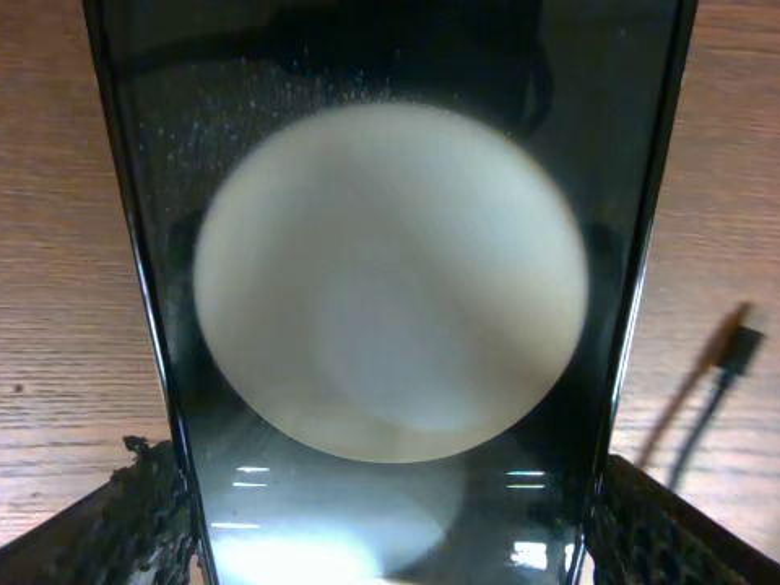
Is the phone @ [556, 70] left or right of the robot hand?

It's right for the phone @ [556, 70].

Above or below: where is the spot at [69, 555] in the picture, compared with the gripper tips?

The spot at [69, 555] appears below the gripper tips in the picture.

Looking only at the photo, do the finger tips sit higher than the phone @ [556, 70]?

No.

